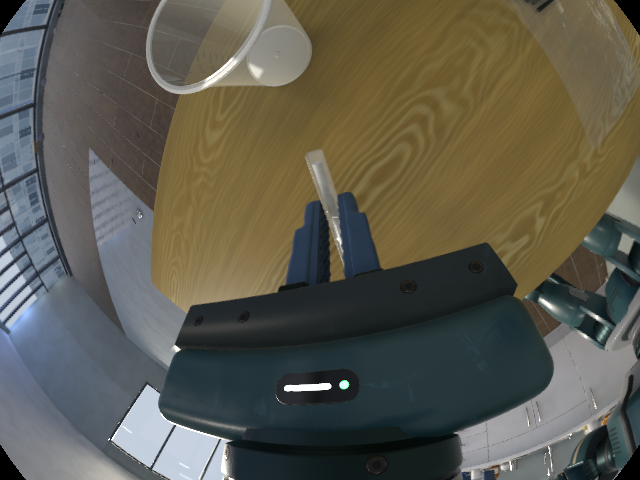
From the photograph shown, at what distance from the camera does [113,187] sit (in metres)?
1.425

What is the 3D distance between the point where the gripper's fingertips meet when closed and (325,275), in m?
0.061

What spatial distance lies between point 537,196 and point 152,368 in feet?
21.839

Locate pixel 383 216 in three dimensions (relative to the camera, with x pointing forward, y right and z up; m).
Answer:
(0.257, 0.074, 0.027)

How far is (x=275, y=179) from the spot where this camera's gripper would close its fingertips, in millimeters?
140

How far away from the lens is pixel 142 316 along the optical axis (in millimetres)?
2634

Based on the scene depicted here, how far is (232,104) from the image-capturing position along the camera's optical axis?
22.7 cm

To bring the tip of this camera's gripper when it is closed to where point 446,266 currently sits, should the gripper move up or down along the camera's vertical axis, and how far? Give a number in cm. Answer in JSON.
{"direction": "down", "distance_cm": 2.8}

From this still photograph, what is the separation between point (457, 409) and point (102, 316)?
7.182 m

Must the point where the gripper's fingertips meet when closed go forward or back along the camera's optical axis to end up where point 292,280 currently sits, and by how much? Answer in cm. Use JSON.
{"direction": "back", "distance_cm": 5.8}

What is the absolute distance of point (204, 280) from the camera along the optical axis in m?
0.402

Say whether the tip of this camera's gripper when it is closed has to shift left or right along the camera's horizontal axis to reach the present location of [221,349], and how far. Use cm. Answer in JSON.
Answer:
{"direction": "left", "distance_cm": 3.9}

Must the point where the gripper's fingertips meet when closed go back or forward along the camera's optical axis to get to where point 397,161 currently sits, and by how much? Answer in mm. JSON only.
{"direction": "forward", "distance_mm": 71}

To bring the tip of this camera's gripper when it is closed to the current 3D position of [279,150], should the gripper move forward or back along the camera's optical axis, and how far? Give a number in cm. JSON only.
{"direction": "forward", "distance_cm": 9.5}

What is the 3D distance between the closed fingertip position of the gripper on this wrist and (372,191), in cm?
11.2

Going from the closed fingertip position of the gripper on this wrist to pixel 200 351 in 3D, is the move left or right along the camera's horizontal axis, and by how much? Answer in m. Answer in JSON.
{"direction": "left", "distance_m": 0.047}

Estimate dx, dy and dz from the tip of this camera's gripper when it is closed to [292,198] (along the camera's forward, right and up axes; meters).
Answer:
(0.122, -0.042, 0.030)

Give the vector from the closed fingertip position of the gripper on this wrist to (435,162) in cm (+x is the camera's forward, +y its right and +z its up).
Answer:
(6.0, 11.4, 6.2)

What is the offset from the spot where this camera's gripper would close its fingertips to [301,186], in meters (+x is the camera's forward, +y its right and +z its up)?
(0.112, -0.030, 0.042)

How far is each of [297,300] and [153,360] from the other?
6.557 meters
